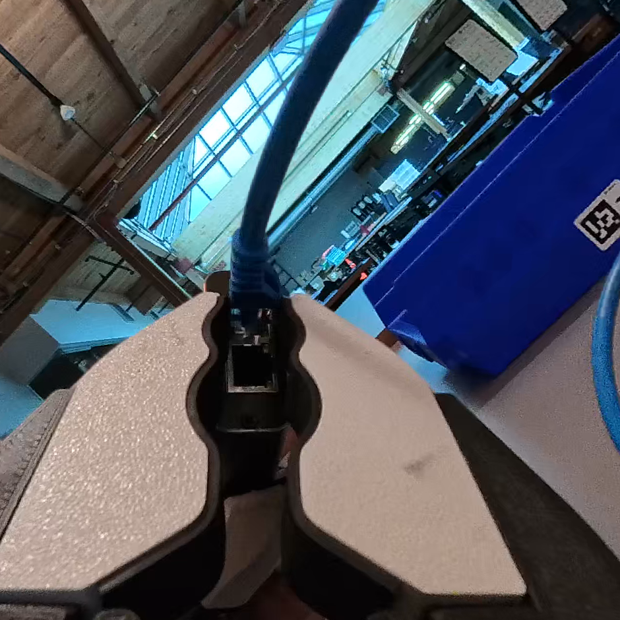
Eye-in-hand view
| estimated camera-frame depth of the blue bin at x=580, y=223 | 15.4 inches |
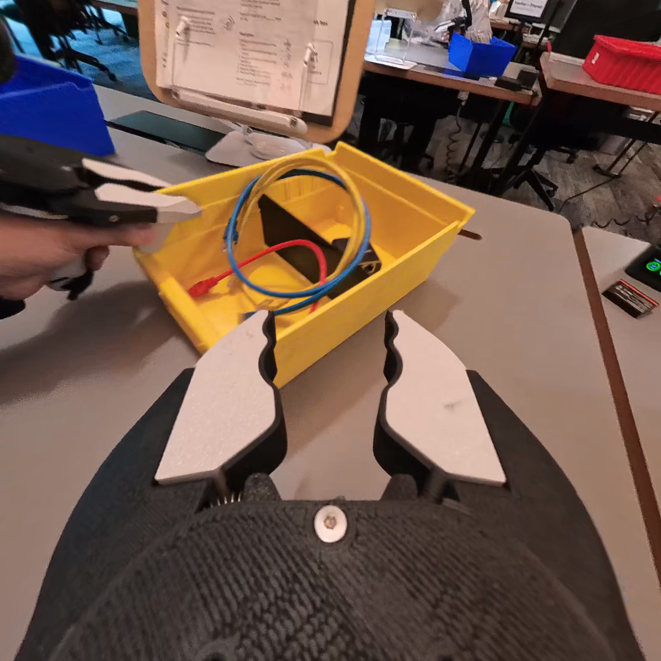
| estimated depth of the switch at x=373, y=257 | 14.3 inches |
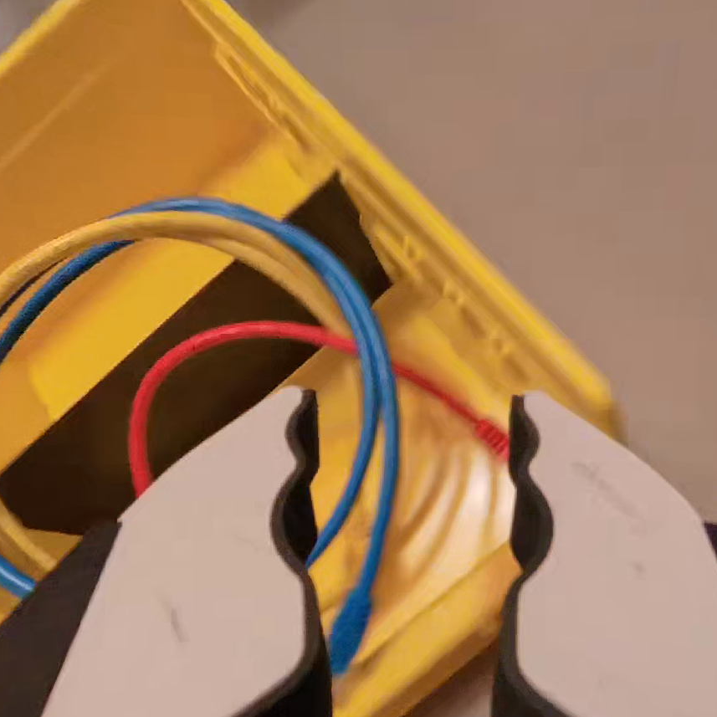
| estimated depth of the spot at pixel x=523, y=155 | 12.5 inches |
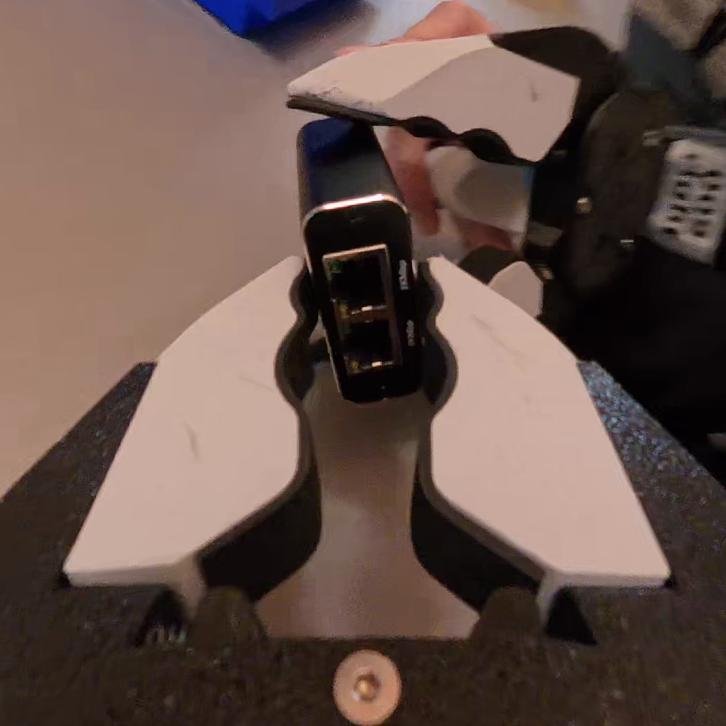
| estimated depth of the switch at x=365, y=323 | 4.7 inches |
